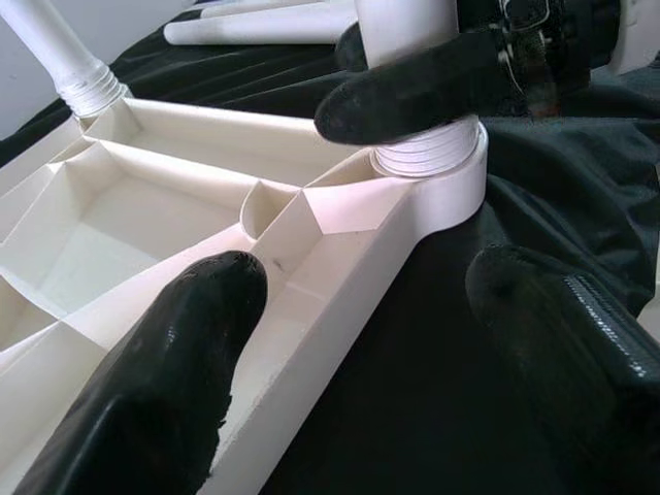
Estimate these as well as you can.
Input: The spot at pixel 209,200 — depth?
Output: From the lens, the spot at pixel 209,200 is about 286 mm away.
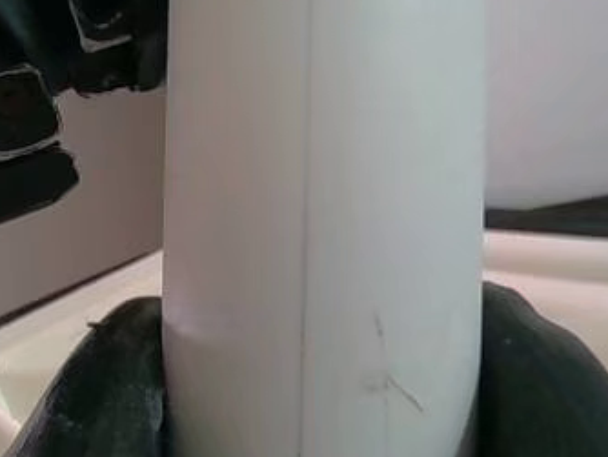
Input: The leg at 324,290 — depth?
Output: From the lens, the leg at 324,290 is about 69 mm away.
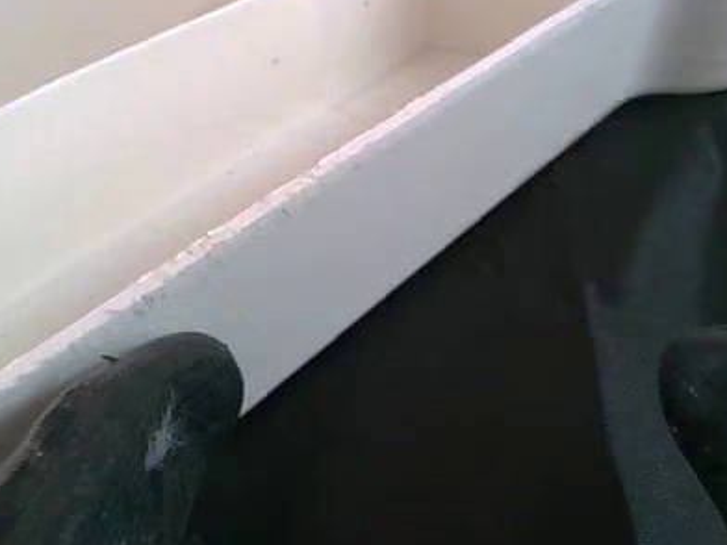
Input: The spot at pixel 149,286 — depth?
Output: From the lens, the spot at pixel 149,286 is about 93 mm away.
